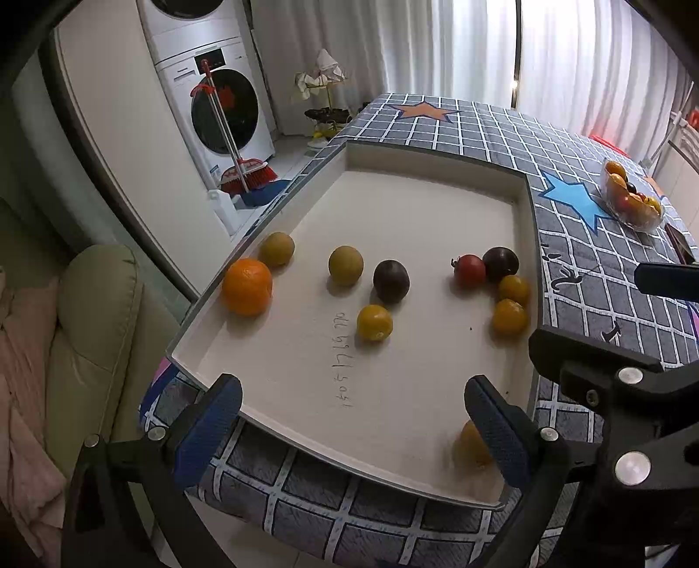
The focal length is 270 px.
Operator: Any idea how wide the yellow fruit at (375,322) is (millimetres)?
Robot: 21 millimetres
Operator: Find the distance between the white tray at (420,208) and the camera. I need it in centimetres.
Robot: 24.2 centimetres
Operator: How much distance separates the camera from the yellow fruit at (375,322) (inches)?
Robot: 6.1 inches
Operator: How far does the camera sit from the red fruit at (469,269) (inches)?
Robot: 6.7 inches
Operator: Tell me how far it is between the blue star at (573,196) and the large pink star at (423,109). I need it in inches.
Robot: 13.6 inches
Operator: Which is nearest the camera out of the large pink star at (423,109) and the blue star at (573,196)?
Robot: the blue star
